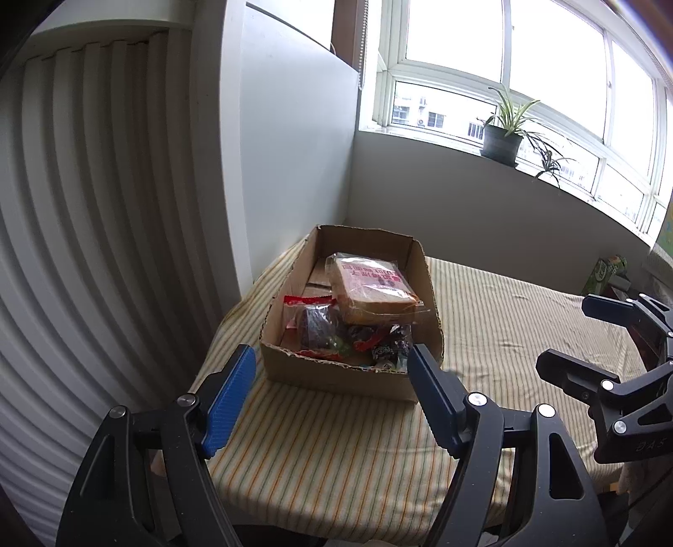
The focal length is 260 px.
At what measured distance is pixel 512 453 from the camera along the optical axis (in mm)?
171

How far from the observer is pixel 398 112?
4.117 ft

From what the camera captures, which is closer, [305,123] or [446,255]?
[305,123]

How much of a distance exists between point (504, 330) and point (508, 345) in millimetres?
30

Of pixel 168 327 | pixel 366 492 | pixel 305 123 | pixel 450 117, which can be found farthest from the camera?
pixel 450 117

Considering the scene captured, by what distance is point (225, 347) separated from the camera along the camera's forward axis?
0.898 ft

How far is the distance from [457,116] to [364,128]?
0.825 m

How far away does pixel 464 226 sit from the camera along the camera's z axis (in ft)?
2.597

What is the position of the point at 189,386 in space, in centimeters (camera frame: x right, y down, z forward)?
(-27.6, 20.7, 41.5)

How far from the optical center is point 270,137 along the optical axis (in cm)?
29.7

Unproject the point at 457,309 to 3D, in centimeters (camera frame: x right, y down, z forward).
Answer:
(18.9, 4.5, 35.6)

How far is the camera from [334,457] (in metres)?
0.185

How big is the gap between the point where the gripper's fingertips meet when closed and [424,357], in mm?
51

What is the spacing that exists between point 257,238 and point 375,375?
236 millimetres

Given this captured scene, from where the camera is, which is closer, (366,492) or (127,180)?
(366,492)

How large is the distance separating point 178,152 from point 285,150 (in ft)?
0.573

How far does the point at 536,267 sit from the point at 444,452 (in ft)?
3.036

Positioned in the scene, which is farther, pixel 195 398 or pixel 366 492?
pixel 366 492

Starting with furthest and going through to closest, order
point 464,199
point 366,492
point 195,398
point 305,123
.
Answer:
1. point 464,199
2. point 305,123
3. point 366,492
4. point 195,398

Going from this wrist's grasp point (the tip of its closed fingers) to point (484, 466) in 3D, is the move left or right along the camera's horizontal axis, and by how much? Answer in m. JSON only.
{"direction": "right", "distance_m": 0.039}

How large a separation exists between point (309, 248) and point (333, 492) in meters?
0.307

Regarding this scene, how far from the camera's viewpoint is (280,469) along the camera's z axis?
17.1 cm

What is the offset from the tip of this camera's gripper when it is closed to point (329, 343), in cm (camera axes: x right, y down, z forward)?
(-0.2, 3.0, 12.6)

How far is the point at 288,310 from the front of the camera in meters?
0.296

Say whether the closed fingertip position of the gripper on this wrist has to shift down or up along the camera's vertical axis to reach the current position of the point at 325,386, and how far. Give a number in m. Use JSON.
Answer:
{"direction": "down", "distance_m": 0.065}

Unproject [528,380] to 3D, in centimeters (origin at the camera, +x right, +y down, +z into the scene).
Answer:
(25.6, 13.1, 24.5)

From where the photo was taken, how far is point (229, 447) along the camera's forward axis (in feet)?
0.593
